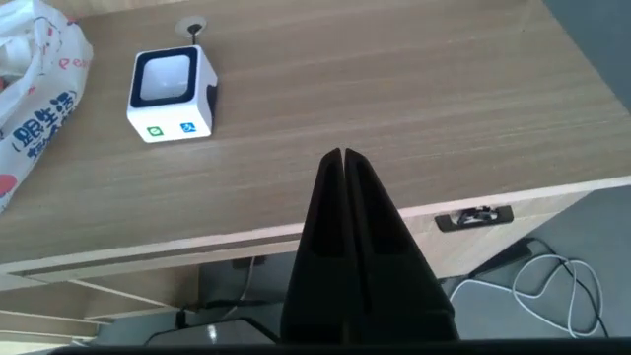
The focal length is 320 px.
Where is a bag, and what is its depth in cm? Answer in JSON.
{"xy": [42, 38], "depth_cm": 43.4}
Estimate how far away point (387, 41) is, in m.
0.48
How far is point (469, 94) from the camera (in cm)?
41.9
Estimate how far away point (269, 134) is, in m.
0.41
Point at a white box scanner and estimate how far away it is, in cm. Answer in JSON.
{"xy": [174, 82], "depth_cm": 40.0}
